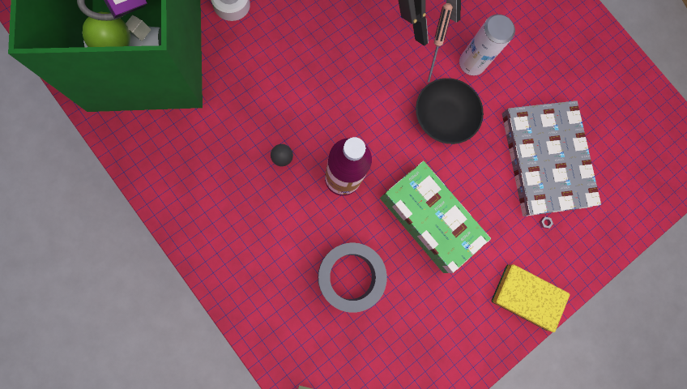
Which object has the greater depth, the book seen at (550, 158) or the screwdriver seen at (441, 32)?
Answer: book
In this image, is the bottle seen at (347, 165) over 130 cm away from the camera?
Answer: No
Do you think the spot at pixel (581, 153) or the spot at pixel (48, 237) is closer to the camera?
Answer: spot at pixel (581, 153)
